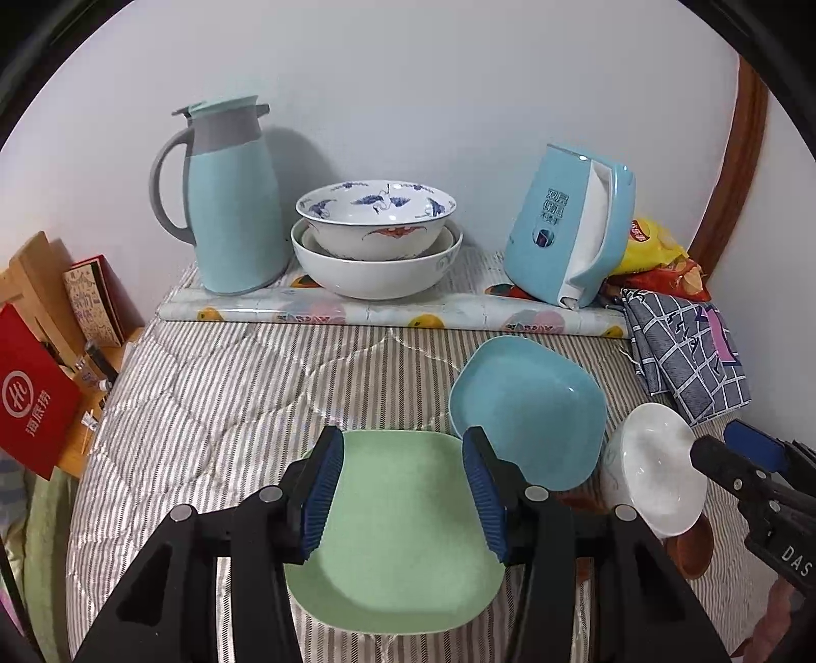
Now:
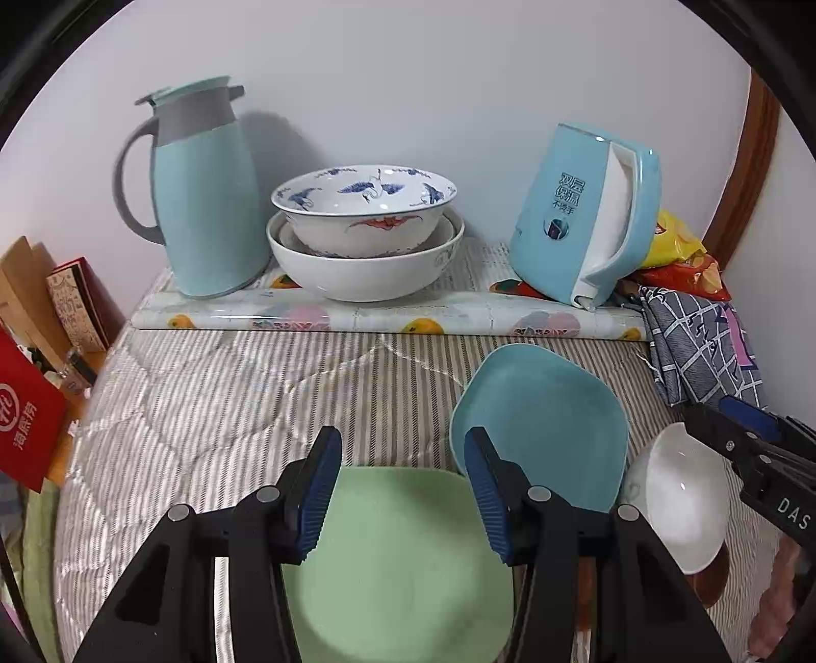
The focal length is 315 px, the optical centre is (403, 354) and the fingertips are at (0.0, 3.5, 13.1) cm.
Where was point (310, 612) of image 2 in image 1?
[327, 565]
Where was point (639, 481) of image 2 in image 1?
[615, 448]
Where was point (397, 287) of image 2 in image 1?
[404, 287]
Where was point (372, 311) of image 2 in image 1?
[383, 308]
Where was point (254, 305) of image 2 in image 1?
[277, 301]
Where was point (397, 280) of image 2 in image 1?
[404, 281]
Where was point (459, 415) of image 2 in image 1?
[456, 396]
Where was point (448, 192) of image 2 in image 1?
[449, 206]
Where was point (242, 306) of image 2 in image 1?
[266, 301]
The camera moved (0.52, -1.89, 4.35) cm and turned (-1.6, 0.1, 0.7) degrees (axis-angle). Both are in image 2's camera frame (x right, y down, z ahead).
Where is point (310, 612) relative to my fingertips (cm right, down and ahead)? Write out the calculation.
Match in image 1: (327, 565)
Lens distortion: too large to triangulate
Estimated depth ~ 13.8 cm
Right of the camera ~ -5.7 cm
Down from the camera ~ 15.8 cm
From the fingertips = (right, down, depth) - fingertips = (-5.7, 15.8, 13.8) - (0.0, 3.5, 13.1) = (-5.7, 12.3, 0.7) cm
Between the fingers? no
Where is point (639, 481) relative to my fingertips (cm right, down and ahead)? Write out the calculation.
Match in image 1: (615, 448)
Lens distortion: too large to triangulate
Estimated depth ~ 15.5 cm
Right of the camera ~ 16.0 cm
Down from the camera ~ 8.6 cm
From the fingertips = (right, down, depth) - fingertips = (16.0, 8.6, 15.5) - (0.0, 3.5, 13.1) = (16.0, 5.1, 2.4) cm
Between the fingers? no
